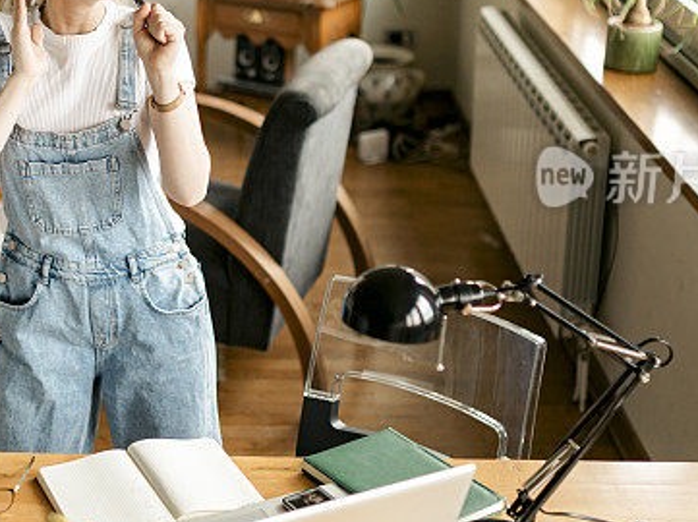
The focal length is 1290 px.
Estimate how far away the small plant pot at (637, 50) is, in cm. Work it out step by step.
Opposite edges: (605, 47), (660, 47)
True size ≈ 13.8 cm
Size in pixels = 660 - 605 = 55 px
Depth = focal length * true size / size in pixels = 1290 * 13.8 / 55 = 323.7 cm
